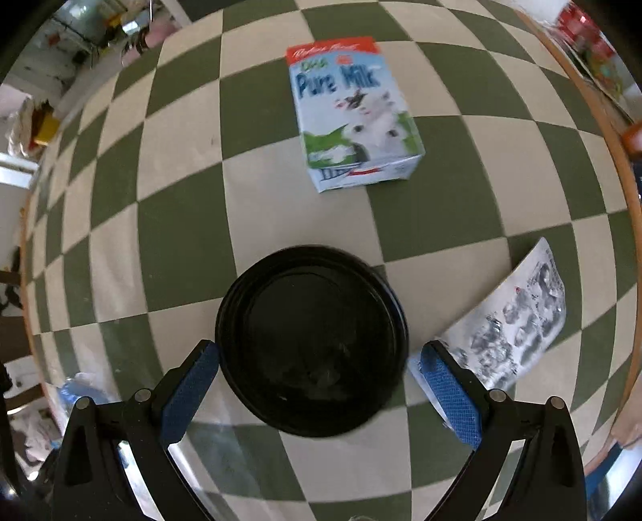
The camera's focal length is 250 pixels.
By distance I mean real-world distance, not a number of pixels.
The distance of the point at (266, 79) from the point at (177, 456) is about 282 mm.
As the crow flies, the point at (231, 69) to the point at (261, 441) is 256 mm.
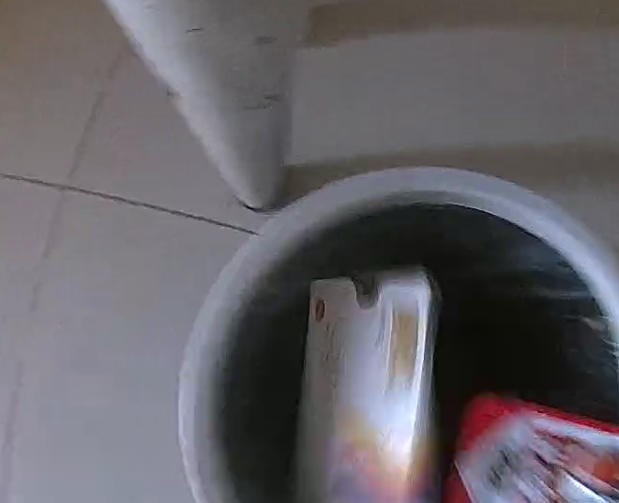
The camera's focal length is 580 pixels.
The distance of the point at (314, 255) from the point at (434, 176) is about 72 mm.
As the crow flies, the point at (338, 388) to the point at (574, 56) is 480 mm.
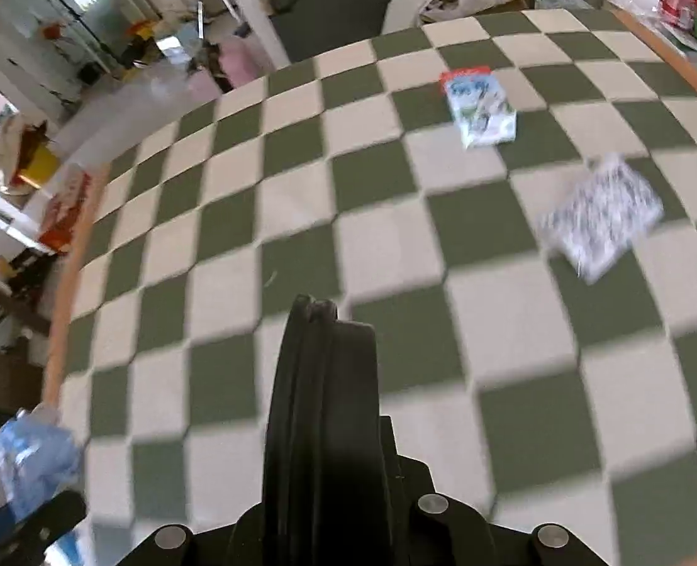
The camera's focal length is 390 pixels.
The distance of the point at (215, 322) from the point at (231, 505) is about 150 mm.
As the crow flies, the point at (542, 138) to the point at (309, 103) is 260 mm.
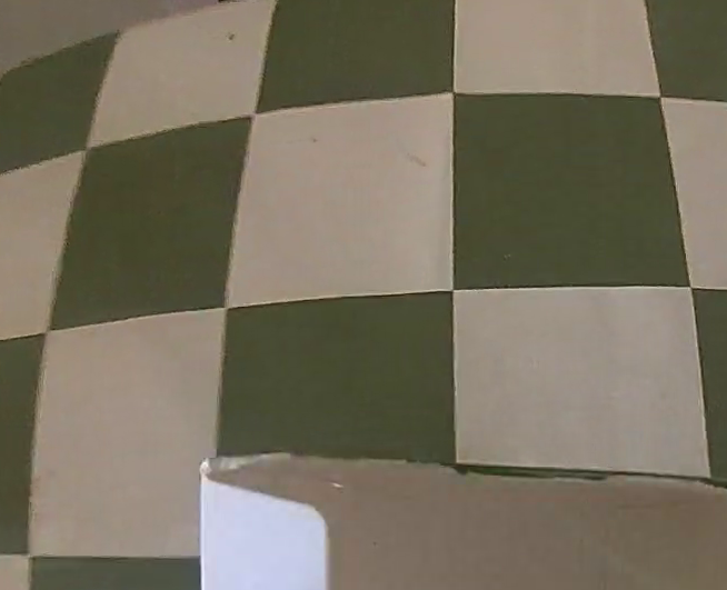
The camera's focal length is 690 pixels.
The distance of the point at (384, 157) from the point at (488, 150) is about 37 mm.
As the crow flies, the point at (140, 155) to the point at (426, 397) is 157 mm.
